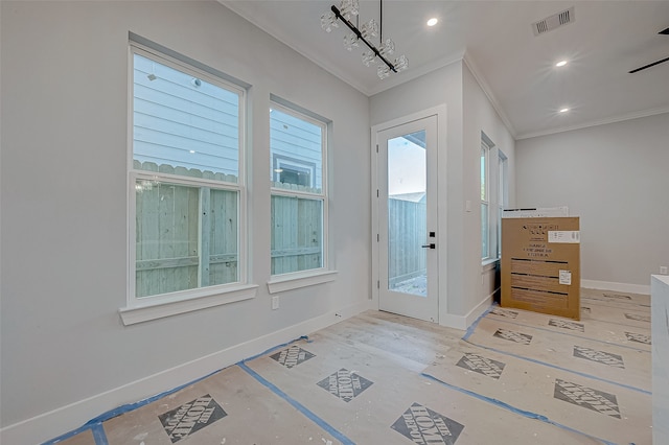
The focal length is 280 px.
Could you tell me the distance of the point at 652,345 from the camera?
1.15 m

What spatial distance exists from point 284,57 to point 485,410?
10.4ft

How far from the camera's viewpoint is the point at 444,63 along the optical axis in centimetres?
296

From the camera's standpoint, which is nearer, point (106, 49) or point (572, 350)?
point (106, 49)

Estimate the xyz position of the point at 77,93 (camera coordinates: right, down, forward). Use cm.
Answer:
(-143, -72, 154)

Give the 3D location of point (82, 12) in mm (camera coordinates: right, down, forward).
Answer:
(-1418, -1183, 1555)

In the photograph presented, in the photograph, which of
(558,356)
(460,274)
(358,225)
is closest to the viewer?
(558,356)

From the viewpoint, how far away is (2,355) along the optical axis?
1.31 meters

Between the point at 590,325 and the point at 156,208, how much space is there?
169 inches

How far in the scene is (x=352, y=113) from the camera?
3.43 metres

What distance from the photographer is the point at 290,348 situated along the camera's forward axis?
2.46m

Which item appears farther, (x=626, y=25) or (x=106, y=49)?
(x=626, y=25)

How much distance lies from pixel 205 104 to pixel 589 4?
3.25 m

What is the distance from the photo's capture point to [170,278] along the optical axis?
6.54 ft

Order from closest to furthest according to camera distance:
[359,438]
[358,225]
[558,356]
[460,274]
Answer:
[359,438] < [558,356] < [460,274] < [358,225]

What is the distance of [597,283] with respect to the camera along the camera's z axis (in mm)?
4738

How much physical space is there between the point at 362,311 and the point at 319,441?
2101mm

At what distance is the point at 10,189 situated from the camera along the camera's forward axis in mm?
1346

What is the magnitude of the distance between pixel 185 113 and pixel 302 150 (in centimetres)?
118

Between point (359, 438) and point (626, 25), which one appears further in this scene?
point (626, 25)

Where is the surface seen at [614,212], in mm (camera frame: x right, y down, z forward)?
(4634, -165, 4586)

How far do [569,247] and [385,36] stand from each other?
3126 mm

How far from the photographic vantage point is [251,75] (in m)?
2.37
